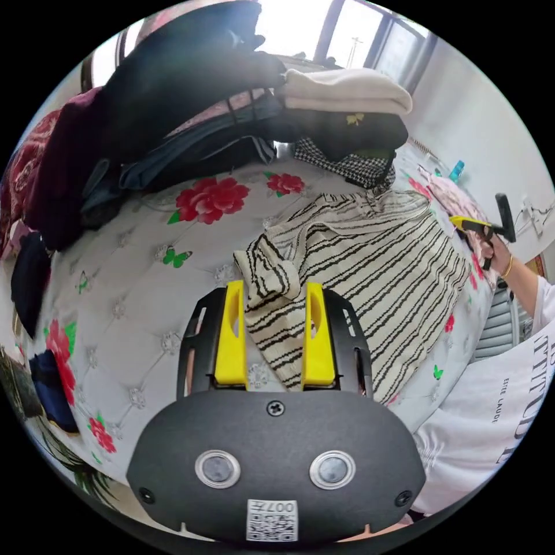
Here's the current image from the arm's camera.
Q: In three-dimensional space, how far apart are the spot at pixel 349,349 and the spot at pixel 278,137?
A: That's roughly 39.7 centimeters.
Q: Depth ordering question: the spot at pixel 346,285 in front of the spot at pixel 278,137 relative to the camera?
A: yes
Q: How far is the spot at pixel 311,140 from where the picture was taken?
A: Close to 27.6 centimeters.
